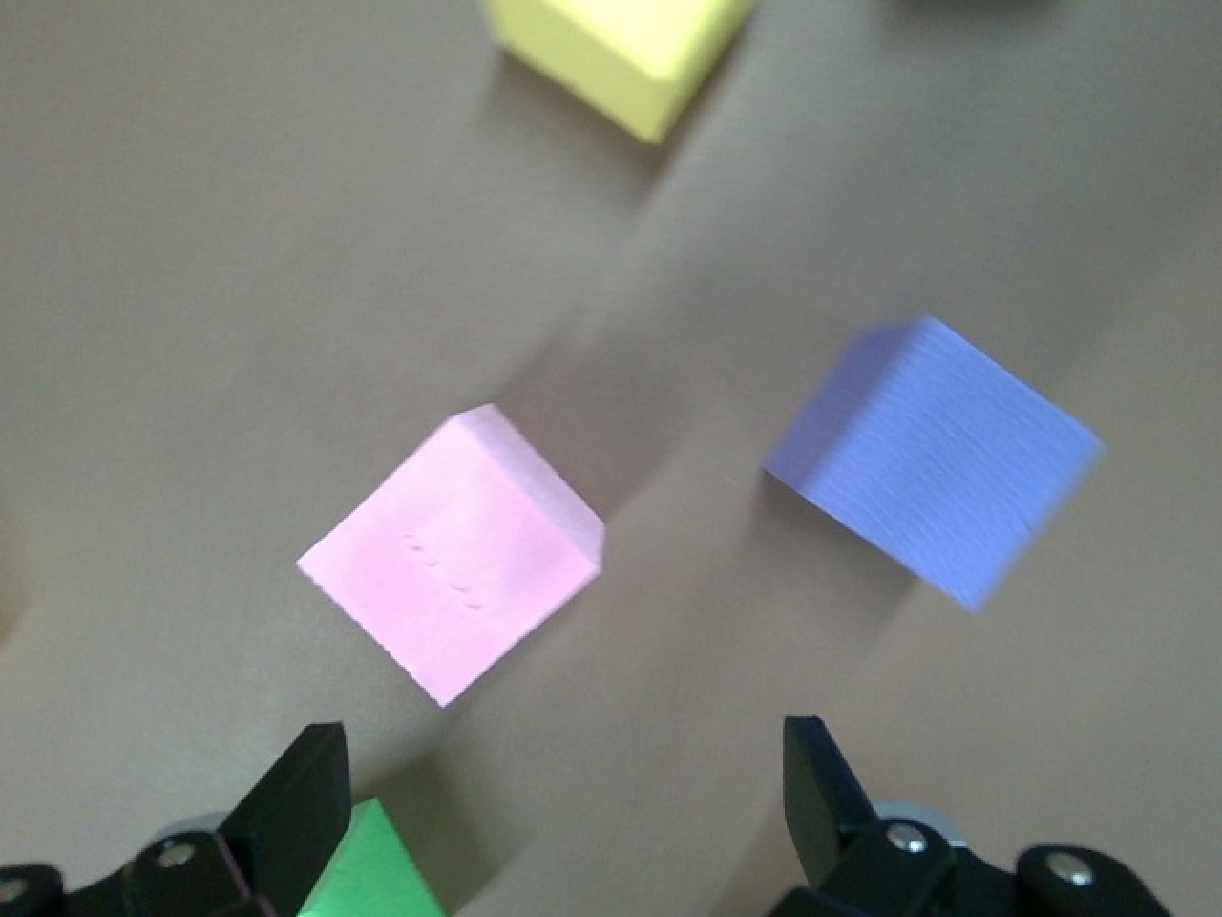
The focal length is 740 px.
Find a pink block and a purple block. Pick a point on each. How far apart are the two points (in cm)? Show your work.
Pink block: pixel (472, 543), depth: about 20.9 cm
Purple block: pixel (923, 444), depth: about 20.6 cm
Offset in the image plane: about 12.9 cm
Depth offset = 20.9 - 20.6 = 0.3 cm
Distance = sqrt(offset in the image plane^2 + depth offset^2) = sqrt(12.9^2 + 0.3^2) = 12.9 cm
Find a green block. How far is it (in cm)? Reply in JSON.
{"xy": [371, 877], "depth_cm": 25.4}
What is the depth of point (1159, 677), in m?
0.277
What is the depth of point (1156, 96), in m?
0.247
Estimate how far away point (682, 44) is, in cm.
18.9
